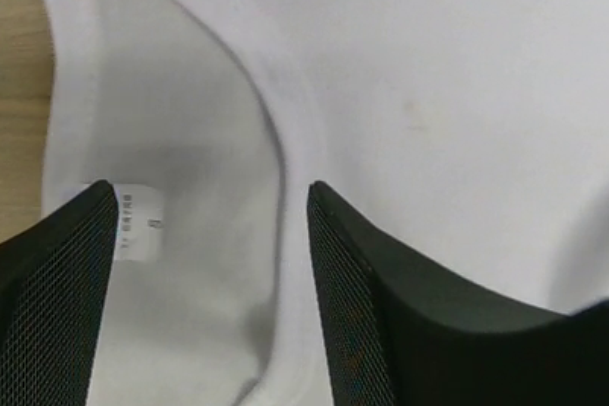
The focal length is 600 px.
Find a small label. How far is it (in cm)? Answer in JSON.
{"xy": [141, 224], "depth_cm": 19.3}
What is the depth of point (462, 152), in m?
0.21
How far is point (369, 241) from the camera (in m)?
0.10
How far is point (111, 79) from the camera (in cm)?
18.0
